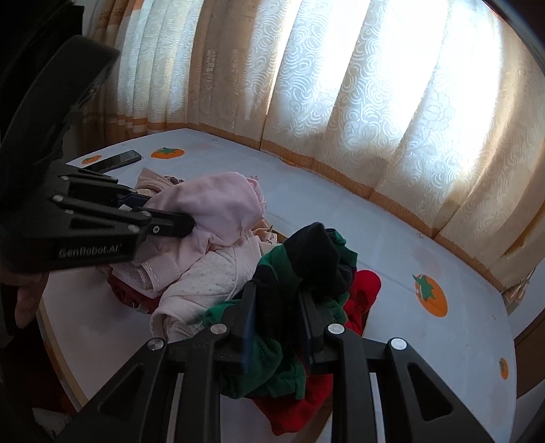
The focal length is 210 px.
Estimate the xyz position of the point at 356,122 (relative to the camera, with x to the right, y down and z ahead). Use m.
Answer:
(0.165, -0.229, 0.357)

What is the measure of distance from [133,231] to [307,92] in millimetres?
445

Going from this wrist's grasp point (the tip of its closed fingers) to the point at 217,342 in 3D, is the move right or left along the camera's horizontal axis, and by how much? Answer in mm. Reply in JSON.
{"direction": "left", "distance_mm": 23}

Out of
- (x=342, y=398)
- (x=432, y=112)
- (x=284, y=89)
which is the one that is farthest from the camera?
(x=284, y=89)

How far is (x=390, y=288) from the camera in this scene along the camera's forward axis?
24.1 cm

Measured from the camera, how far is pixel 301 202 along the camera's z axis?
0.362 m

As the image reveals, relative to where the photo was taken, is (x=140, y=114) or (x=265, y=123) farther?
(x=140, y=114)

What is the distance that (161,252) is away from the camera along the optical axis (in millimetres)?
132

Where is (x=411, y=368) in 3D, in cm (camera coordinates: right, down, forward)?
(4.9, 4.8, 5.2)

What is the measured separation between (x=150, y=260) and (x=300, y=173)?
15.95 inches

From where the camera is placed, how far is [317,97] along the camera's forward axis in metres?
0.375

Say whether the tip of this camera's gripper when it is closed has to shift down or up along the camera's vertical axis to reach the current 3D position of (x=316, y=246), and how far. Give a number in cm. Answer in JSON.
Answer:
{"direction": "up", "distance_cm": 3.1}

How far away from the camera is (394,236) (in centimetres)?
34.7

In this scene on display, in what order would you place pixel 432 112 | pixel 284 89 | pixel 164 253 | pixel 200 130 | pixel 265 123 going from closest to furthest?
1. pixel 164 253
2. pixel 432 112
3. pixel 284 89
4. pixel 265 123
5. pixel 200 130

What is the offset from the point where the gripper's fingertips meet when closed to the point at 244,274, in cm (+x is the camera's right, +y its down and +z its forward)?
(-2.3, -0.9, 1.7)

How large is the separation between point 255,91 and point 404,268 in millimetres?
502

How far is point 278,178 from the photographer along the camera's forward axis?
41.6 centimetres

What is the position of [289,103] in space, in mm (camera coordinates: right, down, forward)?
(31, -300, 410)

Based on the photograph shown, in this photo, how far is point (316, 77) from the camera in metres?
0.345

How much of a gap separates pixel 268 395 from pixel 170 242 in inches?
4.81

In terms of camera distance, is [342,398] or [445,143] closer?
[342,398]

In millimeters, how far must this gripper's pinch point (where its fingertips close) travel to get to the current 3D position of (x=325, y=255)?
44

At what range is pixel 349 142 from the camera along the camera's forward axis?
15.47 inches

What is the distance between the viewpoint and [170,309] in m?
0.106

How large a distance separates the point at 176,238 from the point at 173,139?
19.68 inches

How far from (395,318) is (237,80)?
601 mm

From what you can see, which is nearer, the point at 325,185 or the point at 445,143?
the point at 445,143
